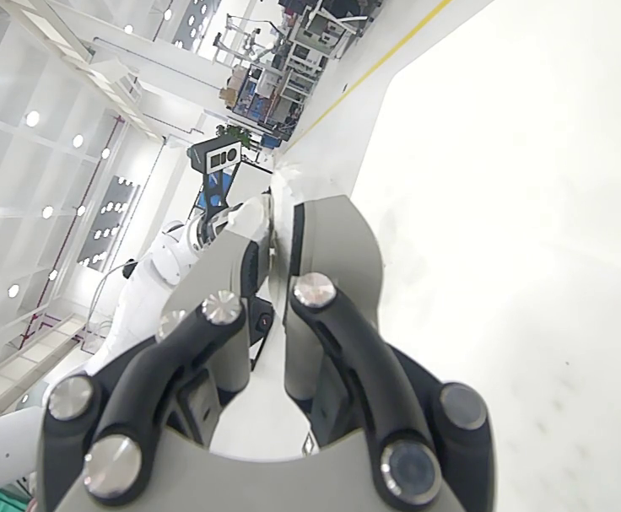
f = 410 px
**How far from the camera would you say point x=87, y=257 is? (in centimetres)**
659.9 centimetres

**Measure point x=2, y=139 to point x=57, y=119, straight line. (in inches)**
42.7 inches

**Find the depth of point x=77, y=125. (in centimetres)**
566.3 centimetres

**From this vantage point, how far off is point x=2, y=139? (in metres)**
4.086 metres

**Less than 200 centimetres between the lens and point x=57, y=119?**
no

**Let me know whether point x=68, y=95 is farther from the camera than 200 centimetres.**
yes

